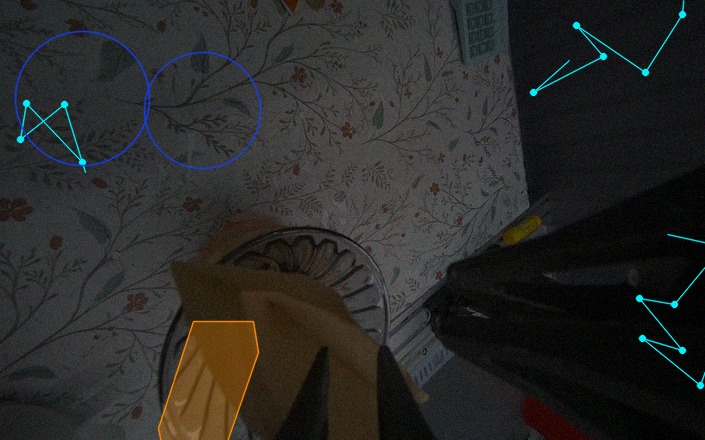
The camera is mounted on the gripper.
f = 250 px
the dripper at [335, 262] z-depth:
5.3 inches.
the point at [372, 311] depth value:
5.8 inches.
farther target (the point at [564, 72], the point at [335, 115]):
The point at [564, 72].
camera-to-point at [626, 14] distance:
14.9 inches.
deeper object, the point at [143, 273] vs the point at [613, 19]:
The point at [613, 19].
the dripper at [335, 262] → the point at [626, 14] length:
23.0 inches.
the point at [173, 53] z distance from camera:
8.3 inches.
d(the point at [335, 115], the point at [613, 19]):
18.8 inches.
